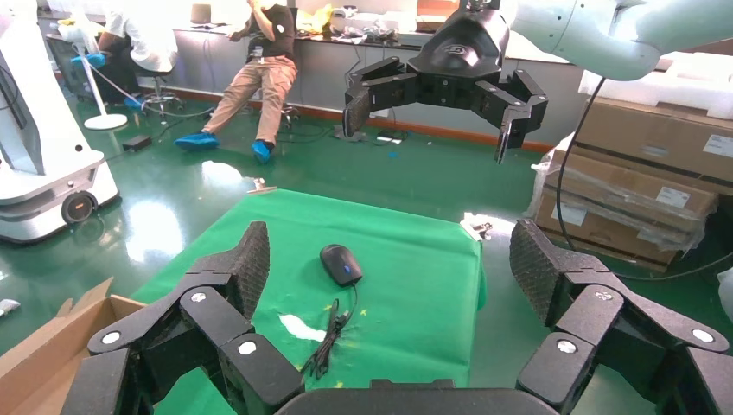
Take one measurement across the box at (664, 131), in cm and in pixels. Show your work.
Real size: about 29.5 cm
Edges: (652, 175), (671, 107)
Apparent size = sqrt((671 - 652)^2 + (175 - 107)^2) = 71 px
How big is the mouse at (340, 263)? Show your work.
Real size: about 9.2 cm
Edges: (328, 245), (354, 283)
Apparent size = sqrt((354 - 328)^2 + (283 - 245)^2) = 46 px
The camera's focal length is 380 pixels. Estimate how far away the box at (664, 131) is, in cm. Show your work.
Distance = focal length * real size / apparent size = 380 * 29.5 / 71 = 157.9 cm
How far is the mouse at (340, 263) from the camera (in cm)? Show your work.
Distance = focal length * real size / apparent size = 380 * 9.2 / 46 = 76.0 cm
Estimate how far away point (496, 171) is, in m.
2.752
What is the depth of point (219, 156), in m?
2.806
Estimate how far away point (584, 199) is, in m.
1.849
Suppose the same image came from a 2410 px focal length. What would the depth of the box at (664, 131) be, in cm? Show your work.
Distance = focal length * real size / apparent size = 2410 * 29.5 / 71 = 1001.3 cm
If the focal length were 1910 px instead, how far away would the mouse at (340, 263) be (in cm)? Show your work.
Distance = focal length * real size / apparent size = 1910 * 9.2 / 46 = 382.0 cm
